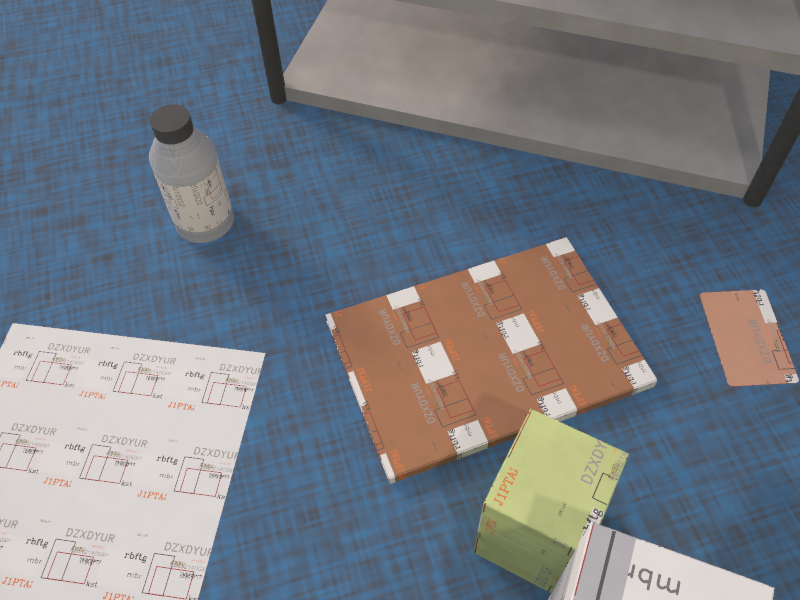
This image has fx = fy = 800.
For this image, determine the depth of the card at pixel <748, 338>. approx. 62.6 cm
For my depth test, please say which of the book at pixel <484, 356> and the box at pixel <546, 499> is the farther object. the book
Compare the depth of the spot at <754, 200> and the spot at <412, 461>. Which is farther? the spot at <754, 200>
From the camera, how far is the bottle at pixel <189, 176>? approx. 62.2 cm
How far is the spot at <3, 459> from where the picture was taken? approx. 57.9 cm
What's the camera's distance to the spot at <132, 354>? approx. 62.7 cm
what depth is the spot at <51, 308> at approx. 65.3 cm
